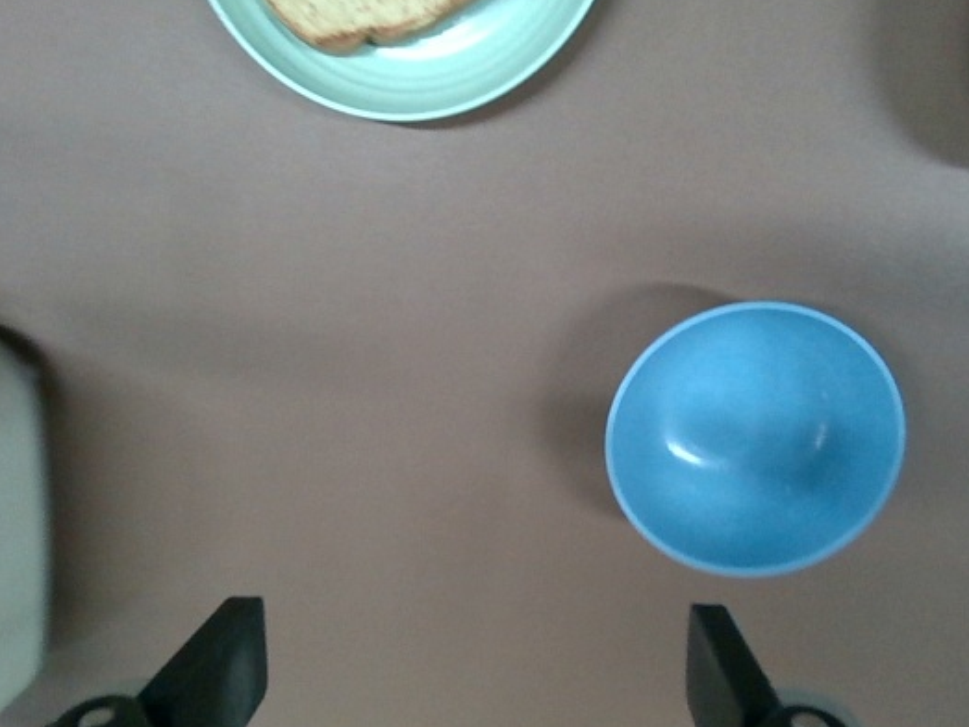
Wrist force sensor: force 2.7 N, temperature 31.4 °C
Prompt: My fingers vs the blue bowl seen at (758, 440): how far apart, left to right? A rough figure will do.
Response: Right by 0.13 meters

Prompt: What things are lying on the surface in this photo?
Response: There is a blue bowl, a pale green plate with a slice of bread on it, and part of a pale object with rounded corners at the left edge.

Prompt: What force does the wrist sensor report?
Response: The wrist sensor reports a force of 2.7 N.

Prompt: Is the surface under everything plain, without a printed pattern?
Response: Yes, it is plain.

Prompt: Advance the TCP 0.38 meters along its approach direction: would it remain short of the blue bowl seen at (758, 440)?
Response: No

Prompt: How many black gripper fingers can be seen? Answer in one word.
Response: Two

